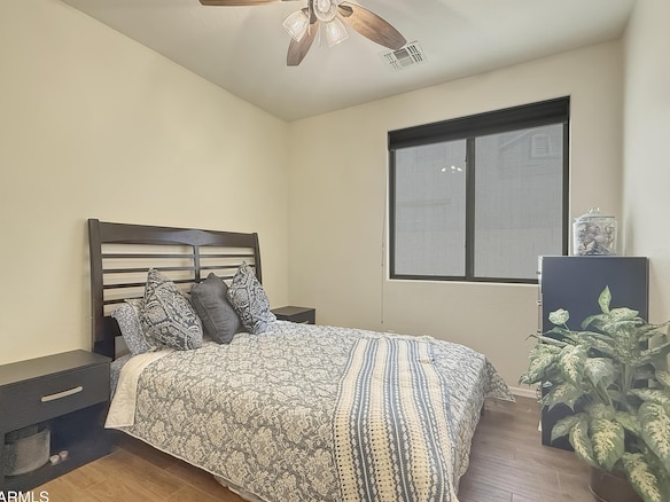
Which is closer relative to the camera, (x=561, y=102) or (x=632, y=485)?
(x=632, y=485)

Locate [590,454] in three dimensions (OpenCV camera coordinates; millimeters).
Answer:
(1121, 896, 1598)

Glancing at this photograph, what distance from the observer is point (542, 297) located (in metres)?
2.36

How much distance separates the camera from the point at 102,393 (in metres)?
2.06

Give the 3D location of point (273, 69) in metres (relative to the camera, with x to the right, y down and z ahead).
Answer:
(-0.55, -1.61, 3.07)

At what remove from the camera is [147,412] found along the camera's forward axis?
2.00 metres

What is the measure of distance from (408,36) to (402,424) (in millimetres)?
2619

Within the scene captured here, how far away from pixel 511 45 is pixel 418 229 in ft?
5.71

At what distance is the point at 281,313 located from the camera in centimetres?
369

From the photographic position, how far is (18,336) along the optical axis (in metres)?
2.07

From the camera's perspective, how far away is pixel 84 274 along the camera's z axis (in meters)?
2.40

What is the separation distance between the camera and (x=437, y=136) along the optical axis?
353 centimetres

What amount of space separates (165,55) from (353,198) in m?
2.19

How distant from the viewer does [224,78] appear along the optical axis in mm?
3237

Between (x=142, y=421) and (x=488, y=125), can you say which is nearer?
(x=142, y=421)

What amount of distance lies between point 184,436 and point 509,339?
264cm

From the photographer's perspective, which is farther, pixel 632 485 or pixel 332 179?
pixel 332 179

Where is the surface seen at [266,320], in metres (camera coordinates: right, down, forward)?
(-0.59, 0.59, 2.99)

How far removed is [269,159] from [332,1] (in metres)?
2.35

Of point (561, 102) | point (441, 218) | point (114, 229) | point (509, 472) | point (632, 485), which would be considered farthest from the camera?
point (441, 218)

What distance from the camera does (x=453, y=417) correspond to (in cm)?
159

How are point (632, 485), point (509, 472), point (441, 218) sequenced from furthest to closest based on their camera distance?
point (441, 218), point (509, 472), point (632, 485)

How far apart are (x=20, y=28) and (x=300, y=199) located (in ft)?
9.08
